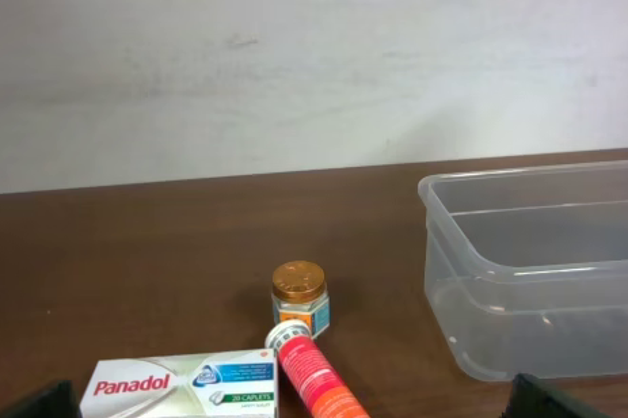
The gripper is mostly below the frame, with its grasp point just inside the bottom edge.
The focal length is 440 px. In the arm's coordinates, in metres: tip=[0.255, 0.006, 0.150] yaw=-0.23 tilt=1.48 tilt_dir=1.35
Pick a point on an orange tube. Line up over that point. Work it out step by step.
Orange tube: pixel (300, 353)
Going straight down, the gripper lands: below the picture
Offset right in the picture ≈ -0.004 m
Offset up in the picture ≈ 0.145 m
Picture right, in the arm's axes = (cos(yaw), sin(yaw)) = (cos(-0.23), sin(-0.23)) = (0.974, -0.228)
Picture up, in the arm's axes = (-sin(yaw), cos(yaw)) = (0.228, 0.974)
Move = offset right * picture right + offset up * picture up = -0.004 * (0.974, -0.228) + 0.145 * (0.228, 0.974) = (0.029, 0.142) m
Target = tip + move = (0.255, 0.006) + (0.029, 0.142) = (0.284, 0.148) m
Length of the move = sqrt(0.029^2 + 0.142^2) = 0.145 m
Lined up before the move (within 0.02 m)? 0.145 >= 0.02, so no
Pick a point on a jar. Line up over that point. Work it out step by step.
Jar: pixel (300, 296)
Going straight down, the gripper lands: below the picture
Offset right in the picture ≈ -0.004 m
Offset up in the picture ≈ 0.187 m
Picture right, in the arm's axes = (cos(yaw), sin(yaw)) = (cos(-0.23), sin(-0.23)) = (0.974, -0.228)
Picture up, in the arm's axes = (-sin(yaw), cos(yaw)) = (0.228, 0.974)
Move = offset right * picture right + offset up * picture up = -0.004 * (0.974, -0.228) + 0.187 * (0.228, 0.974) = (0.039, 0.183) m
Target = tip + move = (0.255, 0.006) + (0.039, 0.183) = (0.294, 0.189) m
Length of the move = sqrt(0.039^2 + 0.183^2) = 0.187 m
Lined up before the move (within 0.02 m)? 0.187 >= 0.02, so no
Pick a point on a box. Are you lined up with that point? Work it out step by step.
Box: pixel (191, 398)
Going straight down, the gripper lands: below the picture
Offset right in the picture ≈ -0.070 m
Offset up in the picture ≈ 0.114 m
Picture right, in the arm's axes = (cos(yaw), sin(yaw)) = (cos(-0.23), sin(-0.23)) = (0.974, -0.228)
Picture up, in the arm's axes = (-sin(yaw), cos(yaw)) = (0.228, 0.974)
Move = offset right * picture right + offset up * picture up = -0.070 * (0.974, -0.228) + 0.114 * (0.228, 0.974) = (-0.042, 0.127) m
Target = tip + move = (0.255, 0.006) + (-0.042, 0.127) = (0.213, 0.133) m
Length of the move = sqrt((-0.042)^2 + 0.127^2) = 0.134 m
Lined up (within 0.02 m)? 0.134 >= 0.02, so no
